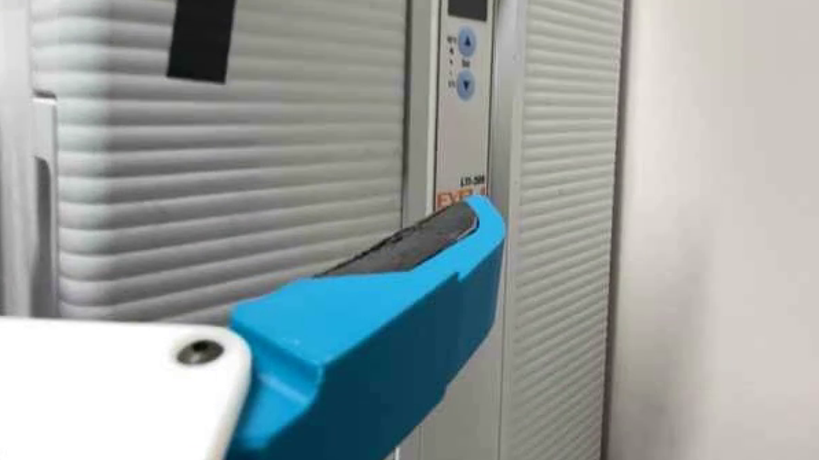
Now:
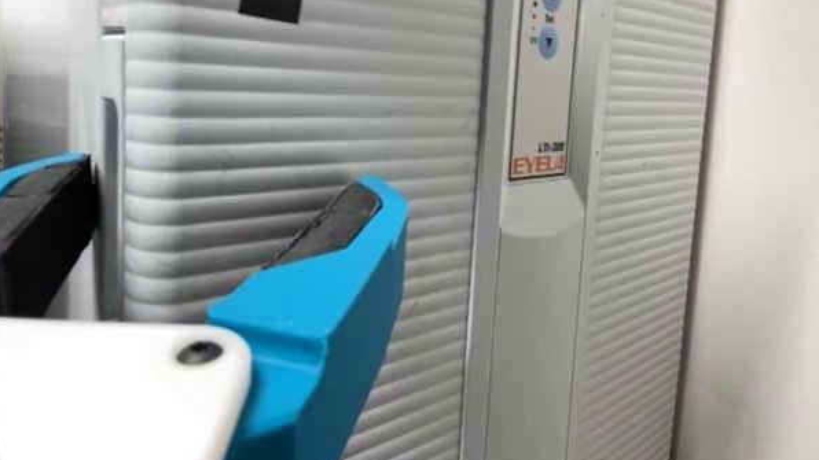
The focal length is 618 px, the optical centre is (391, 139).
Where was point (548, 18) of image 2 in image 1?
[465, 63]
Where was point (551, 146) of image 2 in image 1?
[473, 180]
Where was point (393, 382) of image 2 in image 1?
hidden
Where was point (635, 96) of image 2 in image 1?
[549, 129]
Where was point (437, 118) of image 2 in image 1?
[362, 161]
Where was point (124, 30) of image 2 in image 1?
[55, 96]
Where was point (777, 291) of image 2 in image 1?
[687, 302]
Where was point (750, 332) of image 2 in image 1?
[666, 341]
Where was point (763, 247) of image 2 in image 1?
[673, 262]
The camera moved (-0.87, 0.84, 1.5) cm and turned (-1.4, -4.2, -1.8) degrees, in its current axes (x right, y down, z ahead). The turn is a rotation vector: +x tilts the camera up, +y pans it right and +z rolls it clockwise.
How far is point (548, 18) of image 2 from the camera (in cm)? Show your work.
Match in image 1: (465, 63)
Lens distortion: small
With the camera's turn undone = (465, 63) rotated by (1.4, 4.2, 1.8) degrees = (514, 50)
Disparity in x = 514 − 548 = -34 px
Pixels from centre = 514 − 391 = 123 px
Depth = (focal length × move right − pixels from centre × move ahead) / disparity = (618 × (-0.87) − 123 × 1.5) / (-34) = (-537.66 − 184.5) / (-34) = -722.16 / (-34) = 21.2 cm
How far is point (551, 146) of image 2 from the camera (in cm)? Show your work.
Match in image 1: (473, 180)
Lens distortion: small
With the camera's turn undone = (473, 180) rotated by (1.4, 4.2, 1.8) degrees = (518, 169)
Disparity in x = 518 − 551 = -33 px
Pixels from centre = 518 − 391 = 127 px
Depth = (focal length × move right − pixels from centre × move ahead) / disparity = (618 × (-0.87) − 127 × 1.5) / (-33) = (-537.66 − 190.5) / (-33) = -728.16 / (-33) = 22.1 cm
